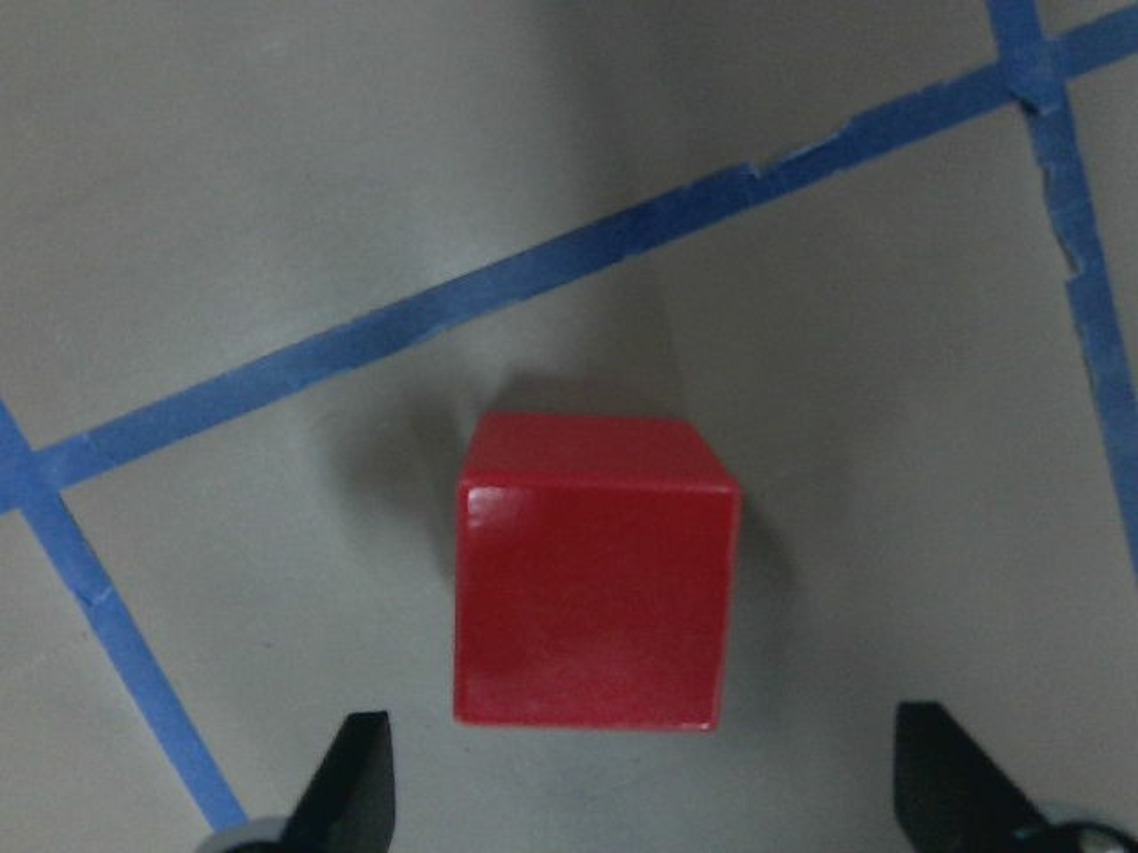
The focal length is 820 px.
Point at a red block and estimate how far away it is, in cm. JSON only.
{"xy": [594, 594], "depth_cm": 14.5}
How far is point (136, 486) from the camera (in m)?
0.186
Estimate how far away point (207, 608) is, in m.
0.194
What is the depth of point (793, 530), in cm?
19.6
